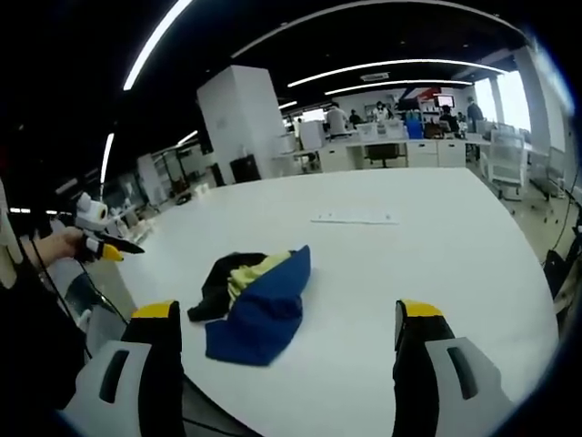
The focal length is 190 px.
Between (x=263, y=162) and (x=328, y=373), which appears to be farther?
(x=263, y=162)

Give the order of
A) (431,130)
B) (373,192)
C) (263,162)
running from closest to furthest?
(373,192), (431,130), (263,162)

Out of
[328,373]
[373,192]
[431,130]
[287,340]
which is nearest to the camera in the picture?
[328,373]

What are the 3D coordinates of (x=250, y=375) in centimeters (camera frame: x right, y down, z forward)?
(-5.8, 24.5, 22.5)

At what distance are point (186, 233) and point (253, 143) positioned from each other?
7.647 ft

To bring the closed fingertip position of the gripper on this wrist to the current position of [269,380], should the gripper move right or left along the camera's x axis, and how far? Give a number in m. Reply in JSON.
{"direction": "left", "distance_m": 0.038}

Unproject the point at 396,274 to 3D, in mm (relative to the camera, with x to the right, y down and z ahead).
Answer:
(220, 111, 334)

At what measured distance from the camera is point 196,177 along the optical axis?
5.759m

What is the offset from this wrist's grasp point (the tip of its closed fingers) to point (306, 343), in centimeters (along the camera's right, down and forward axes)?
(2.0, 14.5, 13.6)

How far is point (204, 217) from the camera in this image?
104.2 centimetres

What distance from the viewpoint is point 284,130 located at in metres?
3.395

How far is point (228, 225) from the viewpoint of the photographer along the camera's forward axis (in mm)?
814

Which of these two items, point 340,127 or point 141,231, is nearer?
point 141,231

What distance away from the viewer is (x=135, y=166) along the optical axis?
15.237 feet

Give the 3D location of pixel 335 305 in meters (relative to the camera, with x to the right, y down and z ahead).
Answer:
(0.087, 0.157, 0.320)

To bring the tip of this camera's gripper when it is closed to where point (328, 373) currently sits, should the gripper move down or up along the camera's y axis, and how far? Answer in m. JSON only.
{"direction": "down", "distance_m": 0.164}

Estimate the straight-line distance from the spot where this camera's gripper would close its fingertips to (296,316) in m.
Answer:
0.205

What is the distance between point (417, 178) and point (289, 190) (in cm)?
66.3

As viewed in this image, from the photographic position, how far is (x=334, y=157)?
92.57 inches

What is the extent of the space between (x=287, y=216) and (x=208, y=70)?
10.723ft

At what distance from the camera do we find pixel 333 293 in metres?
0.347

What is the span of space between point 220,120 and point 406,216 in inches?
130.71

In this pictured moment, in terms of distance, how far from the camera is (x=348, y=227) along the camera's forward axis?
0.550m

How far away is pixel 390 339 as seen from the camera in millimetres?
221

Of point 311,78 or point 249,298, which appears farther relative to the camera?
point 311,78

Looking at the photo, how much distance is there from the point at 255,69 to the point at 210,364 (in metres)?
3.856

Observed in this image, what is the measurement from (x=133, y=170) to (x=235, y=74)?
4712 millimetres
